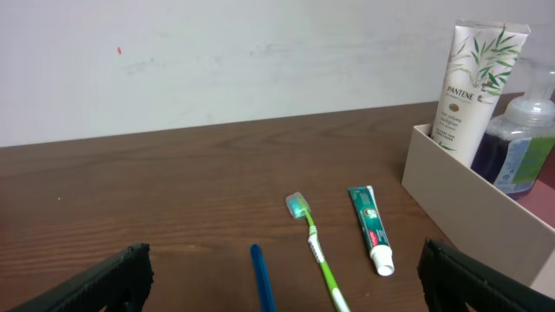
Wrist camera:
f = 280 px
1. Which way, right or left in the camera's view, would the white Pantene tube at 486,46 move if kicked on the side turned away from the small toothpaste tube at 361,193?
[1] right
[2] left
[2] left
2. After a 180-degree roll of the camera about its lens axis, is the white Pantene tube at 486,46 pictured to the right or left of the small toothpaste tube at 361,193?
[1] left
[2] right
[1] left
